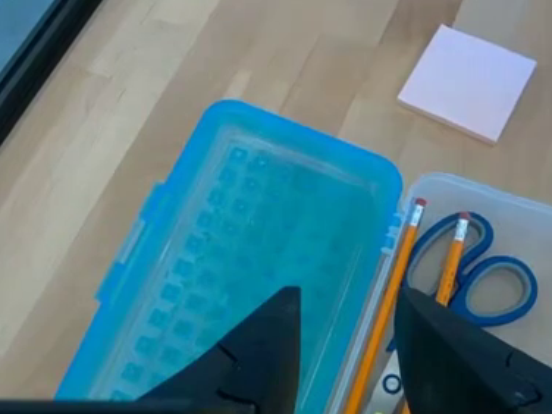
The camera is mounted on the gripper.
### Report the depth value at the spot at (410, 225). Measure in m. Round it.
0.29 m

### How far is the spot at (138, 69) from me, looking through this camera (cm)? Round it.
39 cm

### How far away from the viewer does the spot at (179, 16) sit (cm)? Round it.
41 cm

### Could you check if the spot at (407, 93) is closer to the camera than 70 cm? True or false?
true

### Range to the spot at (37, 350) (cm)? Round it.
31 cm

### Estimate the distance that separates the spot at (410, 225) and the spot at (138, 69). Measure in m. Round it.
0.25 m

